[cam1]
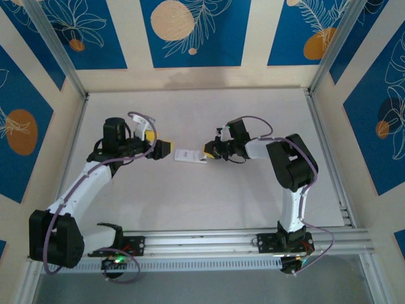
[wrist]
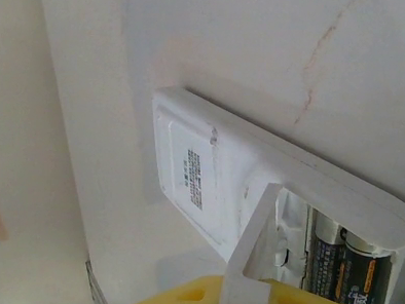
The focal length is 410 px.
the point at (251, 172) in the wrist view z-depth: 12 cm
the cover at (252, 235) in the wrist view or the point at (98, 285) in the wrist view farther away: the point at (98, 285) in the wrist view
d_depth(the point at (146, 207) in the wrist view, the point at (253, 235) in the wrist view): 22 cm
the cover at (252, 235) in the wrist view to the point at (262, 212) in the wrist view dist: 1 cm
